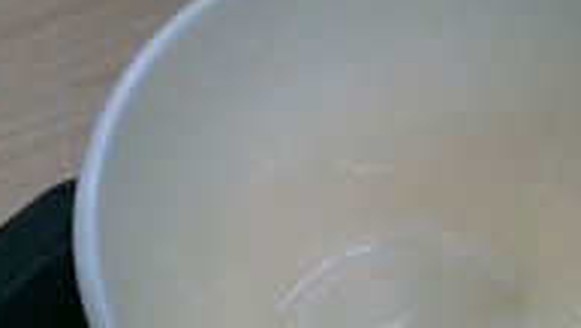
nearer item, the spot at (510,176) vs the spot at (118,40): spot at (510,176)
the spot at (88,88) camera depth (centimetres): 26.5
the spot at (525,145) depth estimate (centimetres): 10.0
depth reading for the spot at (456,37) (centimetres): 9.5
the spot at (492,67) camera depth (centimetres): 9.6
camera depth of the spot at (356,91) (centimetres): 10.0
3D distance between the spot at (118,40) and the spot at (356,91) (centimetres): 19.9
